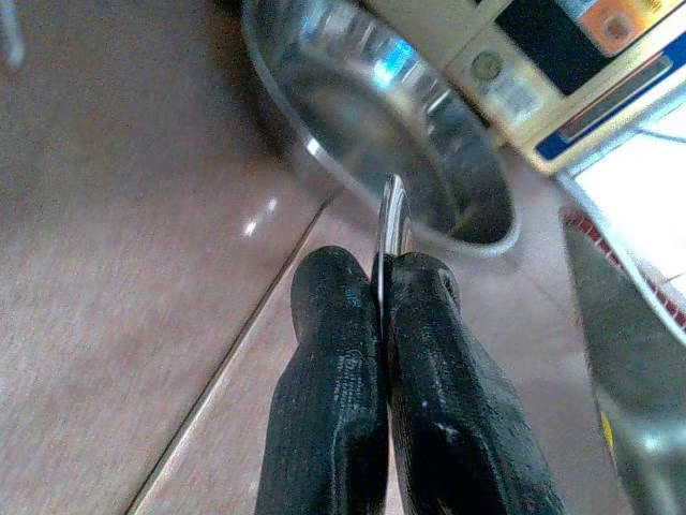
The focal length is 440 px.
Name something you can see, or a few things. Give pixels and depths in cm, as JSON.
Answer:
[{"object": "steel bowl", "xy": [364, 119], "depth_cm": 23.1}]

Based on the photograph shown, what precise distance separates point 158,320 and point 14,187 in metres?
0.04

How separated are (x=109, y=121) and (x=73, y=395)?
0.08 m

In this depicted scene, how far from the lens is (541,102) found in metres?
0.28

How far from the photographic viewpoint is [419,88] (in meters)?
0.25

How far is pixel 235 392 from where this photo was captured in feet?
0.36

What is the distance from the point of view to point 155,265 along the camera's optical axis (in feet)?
0.37

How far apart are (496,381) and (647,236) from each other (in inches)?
20.59

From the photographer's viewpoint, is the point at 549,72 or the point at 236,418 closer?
the point at 236,418

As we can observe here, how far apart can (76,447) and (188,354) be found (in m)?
0.03

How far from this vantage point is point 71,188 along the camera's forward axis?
0.11 meters

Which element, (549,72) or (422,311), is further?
(549,72)

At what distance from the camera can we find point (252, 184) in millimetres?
147

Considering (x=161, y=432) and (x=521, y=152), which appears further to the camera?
(x=521, y=152)

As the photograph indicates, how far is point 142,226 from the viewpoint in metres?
0.12

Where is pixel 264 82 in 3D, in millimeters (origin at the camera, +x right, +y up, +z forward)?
(-30, 62, 154)

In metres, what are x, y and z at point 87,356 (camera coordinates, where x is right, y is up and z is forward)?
(-0.057, -0.022, 0.094)

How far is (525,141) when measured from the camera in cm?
29.9
